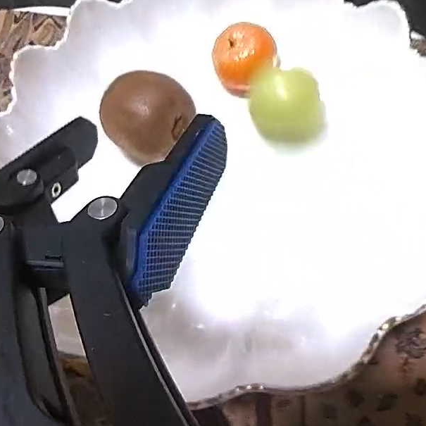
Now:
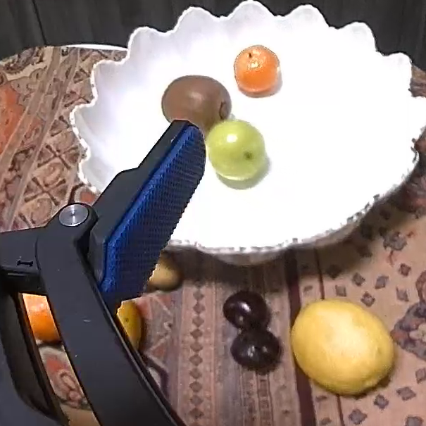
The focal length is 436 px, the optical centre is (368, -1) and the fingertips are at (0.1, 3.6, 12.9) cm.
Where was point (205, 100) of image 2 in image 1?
[153, 115]
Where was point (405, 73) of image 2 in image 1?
out of view
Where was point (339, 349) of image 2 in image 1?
out of view
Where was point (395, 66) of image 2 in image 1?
out of view
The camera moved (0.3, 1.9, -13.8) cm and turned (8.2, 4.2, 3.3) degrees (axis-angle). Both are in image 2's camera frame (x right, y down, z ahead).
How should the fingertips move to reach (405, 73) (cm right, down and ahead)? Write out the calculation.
Match in image 1: out of view, so can't triangulate
Depth ≈ 36.8 cm
Right of the camera = (x - centre x) · depth / focal length = (405 - 368) · 36.8 / 436 = 3.1 cm
Down from the camera = (y - centre y) · depth / focal length = (73 - (-1)) · 36.8 / 436 = 6.2 cm
Offset = (right, down, depth) - fingertips = (3.1, 6.2, 36.8) - (0.1, 3.6, 12.9) = (3.0, 2.6, 23.9) cm
Is that point where the fingertips would close? no
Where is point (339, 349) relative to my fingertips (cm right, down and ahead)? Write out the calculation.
Match in image 1: out of view, so can't triangulate
Depth ≈ 16.8 cm
Right of the camera ≈ -1.5 cm
Down from the camera ≈ 17.8 cm
Offset = (right, down, depth) - fingertips = (-1.5, 17.8, 16.8) - (0.1, 3.6, 12.9) = (-1.6, 14.2, 3.9) cm
Is that point where the fingertips would close? no
